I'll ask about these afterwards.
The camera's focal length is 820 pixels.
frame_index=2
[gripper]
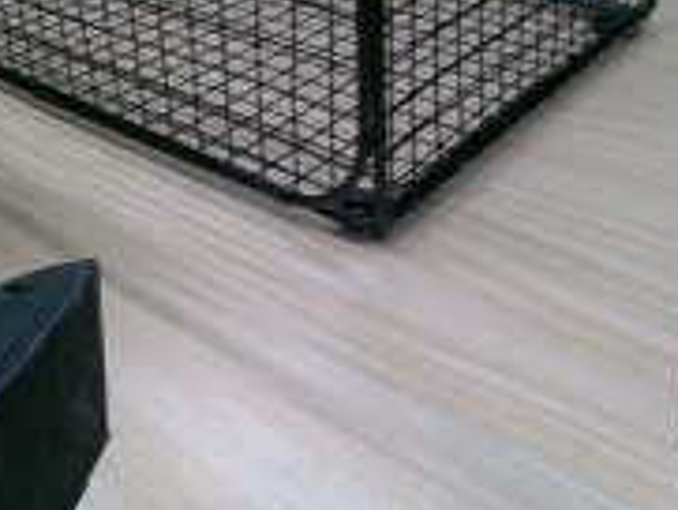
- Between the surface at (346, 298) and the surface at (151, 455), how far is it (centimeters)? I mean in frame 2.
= 6.8
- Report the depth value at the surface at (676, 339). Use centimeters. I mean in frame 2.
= 20.7
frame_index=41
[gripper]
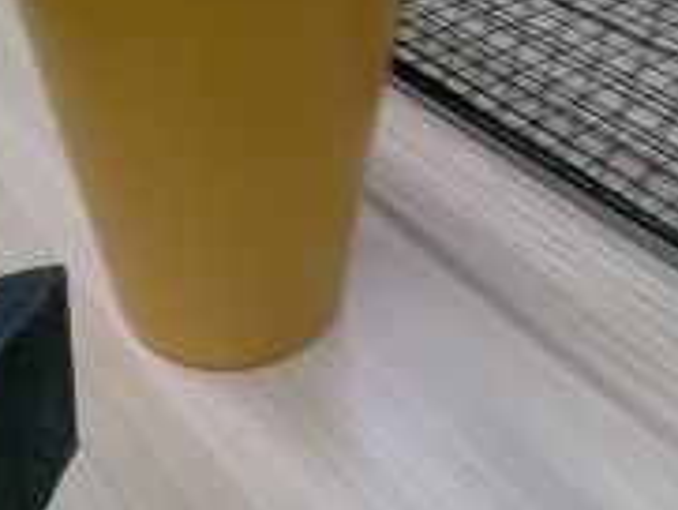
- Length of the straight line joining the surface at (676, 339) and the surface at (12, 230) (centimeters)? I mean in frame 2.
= 19.1
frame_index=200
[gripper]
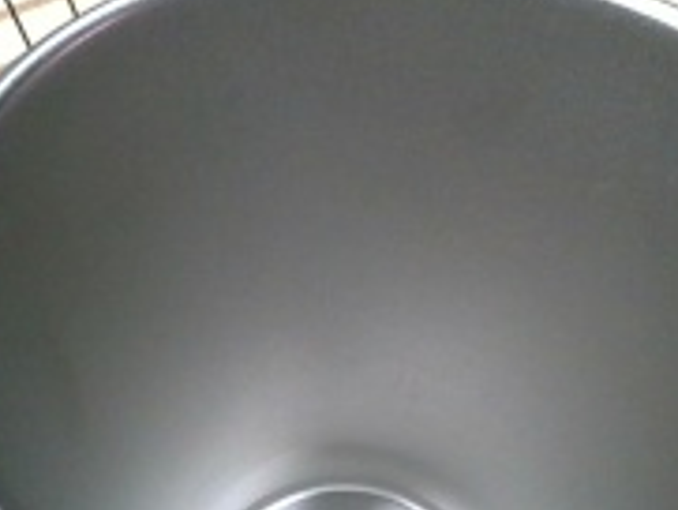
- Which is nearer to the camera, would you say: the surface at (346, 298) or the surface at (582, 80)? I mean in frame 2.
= surface at (346, 298)
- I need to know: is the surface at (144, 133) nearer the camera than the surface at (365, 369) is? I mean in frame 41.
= Yes
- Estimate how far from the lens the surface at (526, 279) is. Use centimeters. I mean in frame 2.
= 22.6
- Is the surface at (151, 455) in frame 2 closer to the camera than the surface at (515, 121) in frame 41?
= Yes
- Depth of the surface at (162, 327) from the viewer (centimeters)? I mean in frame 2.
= 21.2
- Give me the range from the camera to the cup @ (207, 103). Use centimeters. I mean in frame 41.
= 14.0
